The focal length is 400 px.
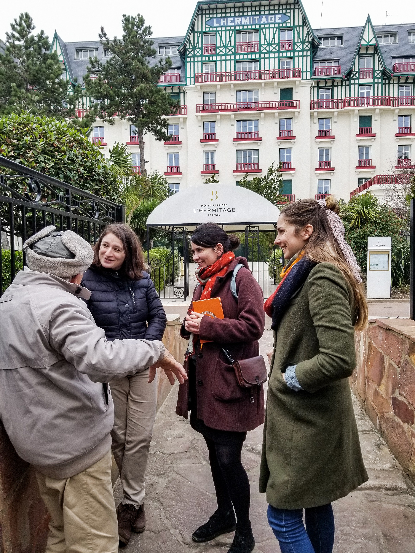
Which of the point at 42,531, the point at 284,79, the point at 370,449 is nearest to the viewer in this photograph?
the point at 42,531

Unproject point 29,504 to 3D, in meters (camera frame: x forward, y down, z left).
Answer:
(1.83, 1.04, 0.81)

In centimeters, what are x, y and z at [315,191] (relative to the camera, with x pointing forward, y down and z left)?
(3344, -707, -895)

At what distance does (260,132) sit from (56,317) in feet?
112

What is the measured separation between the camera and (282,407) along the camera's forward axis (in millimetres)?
1650

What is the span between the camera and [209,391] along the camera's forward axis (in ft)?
7.13

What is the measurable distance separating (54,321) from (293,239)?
41.2 inches

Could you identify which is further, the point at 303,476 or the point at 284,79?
the point at 284,79

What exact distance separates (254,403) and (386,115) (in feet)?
119

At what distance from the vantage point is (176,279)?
1842 cm

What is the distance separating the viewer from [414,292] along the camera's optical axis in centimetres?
326

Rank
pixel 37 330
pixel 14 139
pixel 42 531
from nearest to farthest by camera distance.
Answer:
pixel 37 330
pixel 42 531
pixel 14 139

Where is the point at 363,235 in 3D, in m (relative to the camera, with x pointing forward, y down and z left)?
(14.11, -1.45, -5.47)

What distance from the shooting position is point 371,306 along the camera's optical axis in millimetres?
11289

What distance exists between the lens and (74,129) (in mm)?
4555

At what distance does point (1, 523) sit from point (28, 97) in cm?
1743

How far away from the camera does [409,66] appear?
33406 millimetres

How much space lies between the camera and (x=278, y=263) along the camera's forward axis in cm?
1489

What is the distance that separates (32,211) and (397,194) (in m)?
21.9

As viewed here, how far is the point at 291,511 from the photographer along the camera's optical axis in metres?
1.61

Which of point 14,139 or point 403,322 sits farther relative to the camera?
point 14,139

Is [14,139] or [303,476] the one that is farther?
[14,139]

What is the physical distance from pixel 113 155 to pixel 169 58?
1550cm
